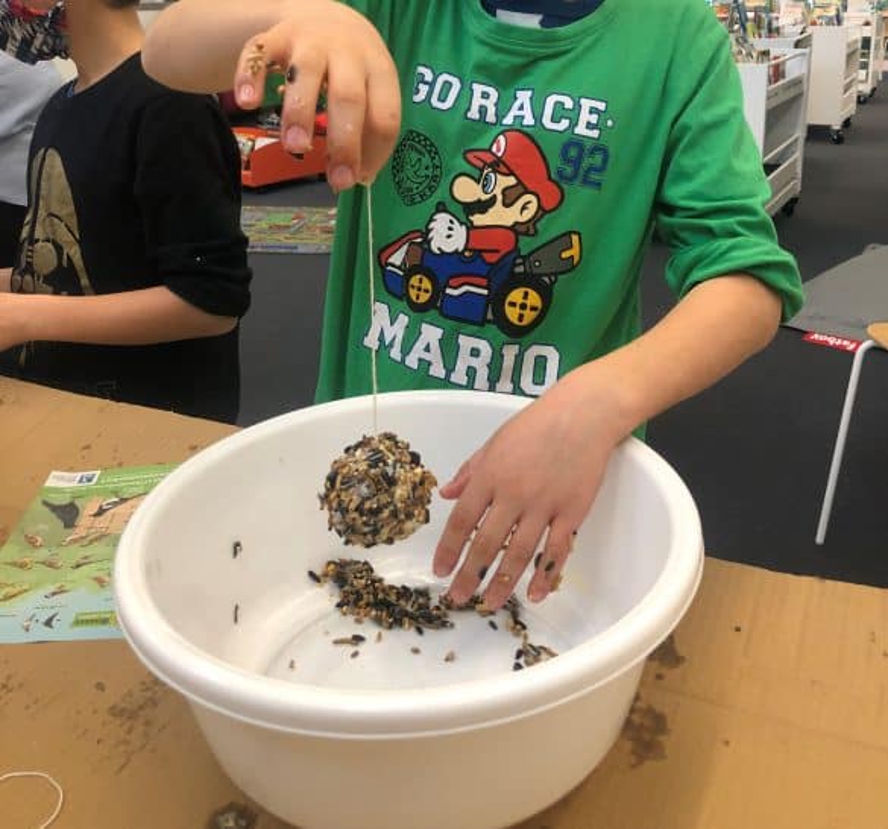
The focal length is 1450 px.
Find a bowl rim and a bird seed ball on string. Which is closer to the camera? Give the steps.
Bowl rim: pixel (427, 700), depth ≈ 68.0 cm
Bird seed ball on string: pixel (377, 491), depth ≈ 88.5 cm
Comparison: 68.0 < 88.5
Closer to the camera: bowl rim
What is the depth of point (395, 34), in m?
1.07
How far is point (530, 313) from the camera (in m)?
1.09
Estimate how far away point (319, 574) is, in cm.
98.9
